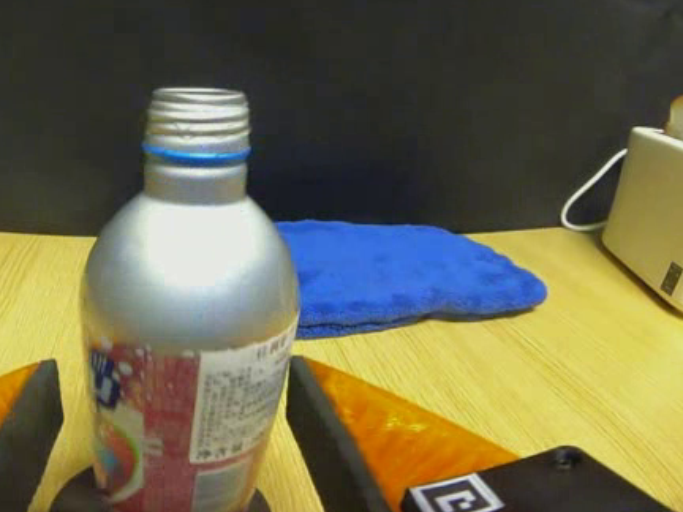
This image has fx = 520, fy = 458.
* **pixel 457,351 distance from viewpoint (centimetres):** 32.7
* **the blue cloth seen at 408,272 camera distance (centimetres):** 36.4
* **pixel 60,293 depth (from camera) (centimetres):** 32.0
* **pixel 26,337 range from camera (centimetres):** 26.6
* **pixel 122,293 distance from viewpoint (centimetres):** 10.2
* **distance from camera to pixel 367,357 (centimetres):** 30.3
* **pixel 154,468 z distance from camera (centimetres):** 12.3
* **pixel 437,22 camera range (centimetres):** 37.4
